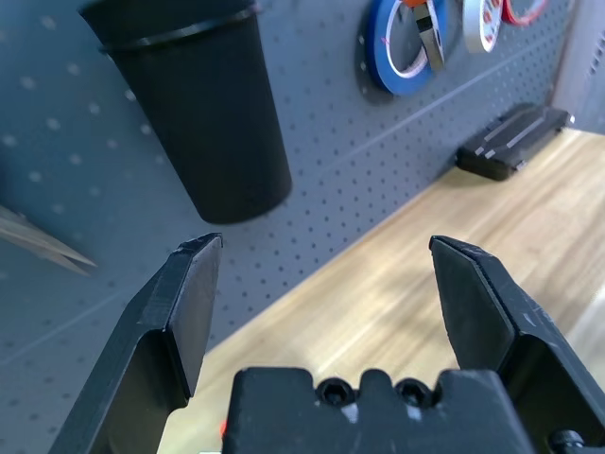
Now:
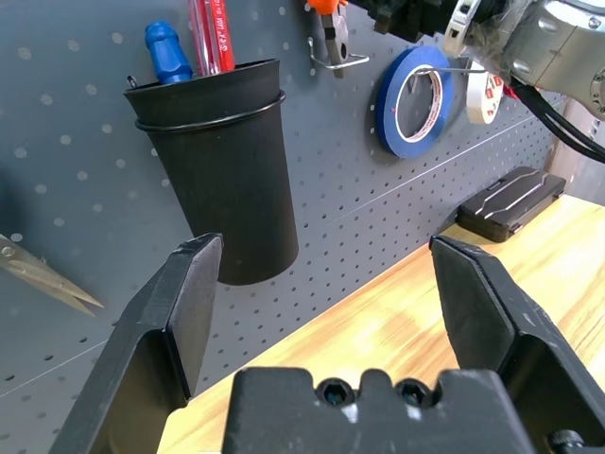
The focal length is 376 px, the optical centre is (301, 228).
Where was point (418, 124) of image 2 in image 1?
[411, 57]
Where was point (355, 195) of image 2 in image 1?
[350, 138]
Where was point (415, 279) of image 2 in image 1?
[419, 223]
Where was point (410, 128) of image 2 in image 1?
[403, 62]
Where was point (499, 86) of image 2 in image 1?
[497, 8]
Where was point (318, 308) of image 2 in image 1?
[320, 260]
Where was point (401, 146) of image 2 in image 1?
[395, 82]
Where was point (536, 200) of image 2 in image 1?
[538, 136]
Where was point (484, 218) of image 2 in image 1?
[485, 157]
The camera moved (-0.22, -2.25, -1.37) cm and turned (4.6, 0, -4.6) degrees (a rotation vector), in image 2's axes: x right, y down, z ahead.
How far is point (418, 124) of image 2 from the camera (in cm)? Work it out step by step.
In image 1: (411, 57)
Lens distortion: small
Corrected for the turn = (411, 57) rotated by (-4.6, 0, 4.6) degrees = (419, 101)
Parallax in y = 101 − 124 = -23 px
Pixels from centre = 101 − 228 = -127 px
Depth = (focal length × move down − pixels from centre × move ahead) ÷ parallax = (376 × (-2.25) − (-127) × (-1.37)) ÷ (-23) = (-846 − 173.99) ÷ (-23) = -1019.99 ÷ (-23) = 44.3 cm
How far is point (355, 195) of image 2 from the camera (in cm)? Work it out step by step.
In image 1: (350, 138)
Lens distortion: small
Corrected for the turn = (350, 138) rotated by (-4.6, 0, 4.6) degrees = (355, 173)
Parallax in y = 173 − 195 = -22 px
Pixels from centre = 173 − 228 = -55 px
Depth = (focal length × move down − pixels from centre × move ahead) ÷ parallax = (376 × (-2.25) − (-55) × (-1.37)) ÷ (-22) = (-846 − 75.35) ÷ (-22) = -921.35 ÷ (-22) = 41.9 cm
